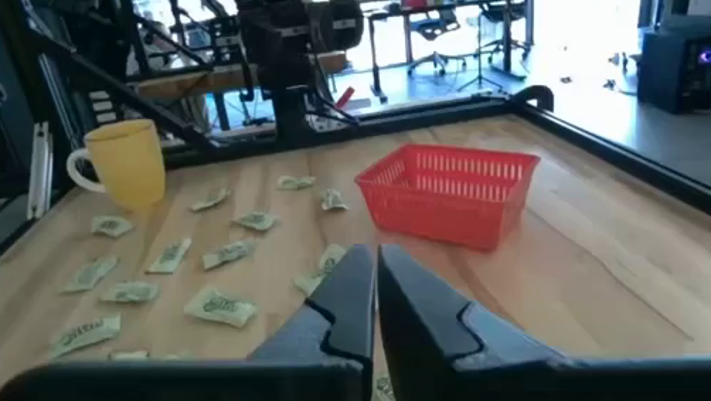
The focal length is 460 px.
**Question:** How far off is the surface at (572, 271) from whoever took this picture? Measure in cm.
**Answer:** 37.4 centimetres from the camera.

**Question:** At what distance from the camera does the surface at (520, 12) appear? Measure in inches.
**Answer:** 166.4 inches.

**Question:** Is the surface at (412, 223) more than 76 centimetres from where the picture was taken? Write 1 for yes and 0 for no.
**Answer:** 0

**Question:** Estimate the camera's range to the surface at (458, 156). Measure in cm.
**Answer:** Approximately 49.4 centimetres.

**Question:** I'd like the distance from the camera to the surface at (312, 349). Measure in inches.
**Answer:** I'd estimate 2.4 inches.

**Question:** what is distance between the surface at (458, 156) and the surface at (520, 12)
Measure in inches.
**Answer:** 170.3 inches

